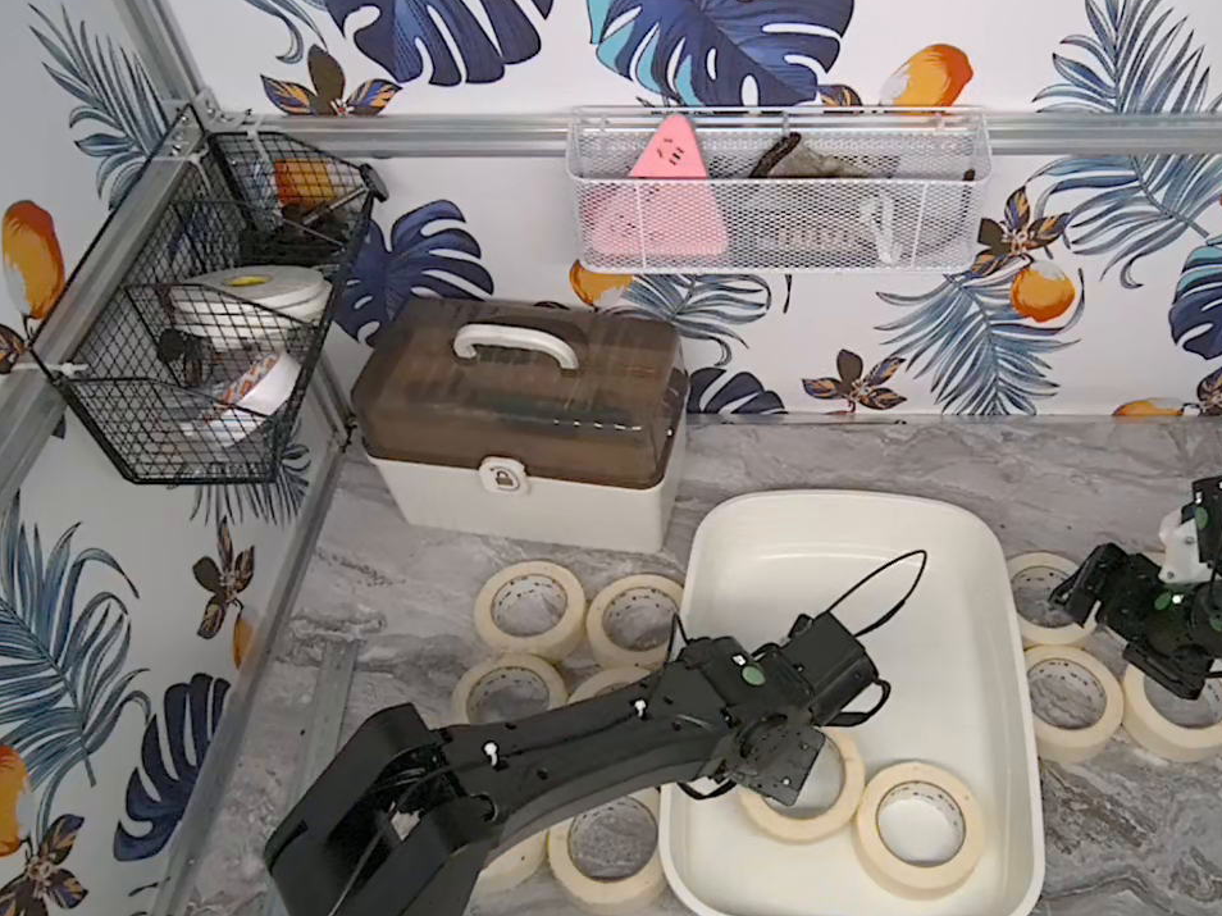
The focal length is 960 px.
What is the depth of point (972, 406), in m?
1.256
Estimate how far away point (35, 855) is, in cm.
74.4
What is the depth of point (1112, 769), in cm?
93.8
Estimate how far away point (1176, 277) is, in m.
1.100
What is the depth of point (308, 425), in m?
1.219
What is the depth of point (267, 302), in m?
0.817
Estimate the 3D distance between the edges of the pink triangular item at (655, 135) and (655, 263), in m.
0.117
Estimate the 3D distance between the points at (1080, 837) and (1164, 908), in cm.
8.9
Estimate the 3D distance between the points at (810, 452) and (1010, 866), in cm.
55.9
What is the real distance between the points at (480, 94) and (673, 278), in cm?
28.5
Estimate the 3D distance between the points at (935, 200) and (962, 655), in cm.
46.8
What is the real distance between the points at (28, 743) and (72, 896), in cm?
14.9
